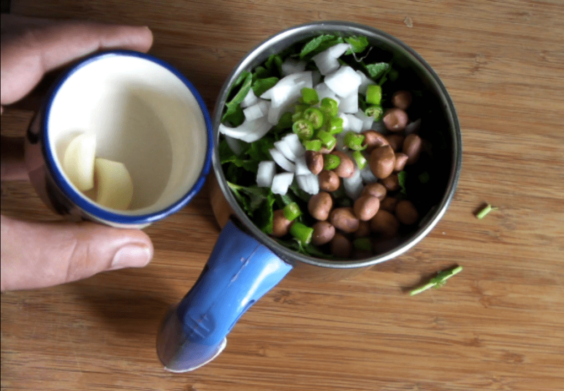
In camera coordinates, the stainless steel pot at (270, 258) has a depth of 38.2 cm.
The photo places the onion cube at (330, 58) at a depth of 41.4 cm.
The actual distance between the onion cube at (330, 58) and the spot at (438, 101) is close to 5.3 cm.
